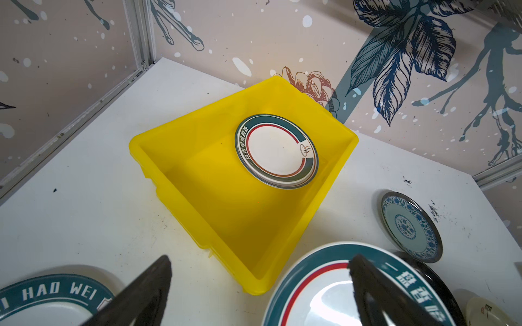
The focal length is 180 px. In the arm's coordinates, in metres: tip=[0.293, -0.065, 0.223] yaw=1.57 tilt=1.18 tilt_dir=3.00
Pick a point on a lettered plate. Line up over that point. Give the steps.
Lettered plate: pixel (57, 299)
Going straight down, the gripper lands at: (211, 299)
Offset right in the image ≈ -0.169 m
Offset up in the image ≈ -0.003 m
Image right, in the arm's axes = (cos(yaw), sin(yaw)) = (cos(1.57), sin(1.57)) = (0.001, 1.000)
Image up, in the arm's axes = (-sin(yaw), cos(yaw)) = (-1.000, 0.001)
Move = offset right * image right + offset up * image up = -0.169 * (0.001, 1.000) + (-0.003) * (-1.000, 0.001) = (0.003, -0.169) m
Target = tip + move = (0.293, -0.065) + (0.003, -0.169) = (0.296, -0.234) m
Distance to move = sqrt(0.003^2 + (-0.169)^2) = 0.169 m
Lined up to begin with (within 0.02 m)? 0.169 >= 0.02, so no
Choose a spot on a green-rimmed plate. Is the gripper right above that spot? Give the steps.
Green-rimmed plate: pixel (274, 147)
Going straight down, the gripper lands at: (211, 299)
Offset right in the image ≈ 0.098 m
Offset up in the image ≈ 0.268 m
Image right, in the arm's axes = (cos(yaw), sin(yaw)) = (cos(1.57), sin(1.57)) = (0.001, 1.000)
Image up, in the arm's axes = (-sin(yaw), cos(yaw)) = (-1.000, 0.001)
Move = offset right * image right + offset up * image up = 0.098 * (0.001, 1.000) + 0.268 * (-1.000, 0.001) = (-0.268, 0.098) m
Target = tip + move = (0.293, -0.065) + (-0.268, 0.098) = (0.025, 0.033) m
Distance to move = sqrt((-0.268)^2 + 0.098^2) = 0.285 m
Lined up (within 0.02 m)? 0.285 >= 0.02, so no
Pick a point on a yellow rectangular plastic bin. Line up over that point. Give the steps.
Yellow rectangular plastic bin: pixel (245, 219)
Going straight down, the gripper lands at: (211, 299)
Offset right in the image ≈ 0.042 m
Offset up in the image ≈ 0.109 m
Image right, in the arm's axes = (cos(yaw), sin(yaw)) = (cos(1.57), sin(1.57)) = (0.001, 1.000)
Image up, in the arm's axes = (-sin(yaw), cos(yaw)) = (-1.000, 0.001)
Move = offset right * image right + offset up * image up = 0.042 * (0.001, 1.000) + 0.109 * (-1.000, 0.001) = (-0.109, 0.042) m
Target = tip + move = (0.293, -0.065) + (-0.109, 0.042) = (0.184, -0.023) m
Distance to move = sqrt((-0.109)^2 + 0.042^2) = 0.117 m
Lined up to begin with (within 0.02 m)? 0.117 >= 0.02, so no
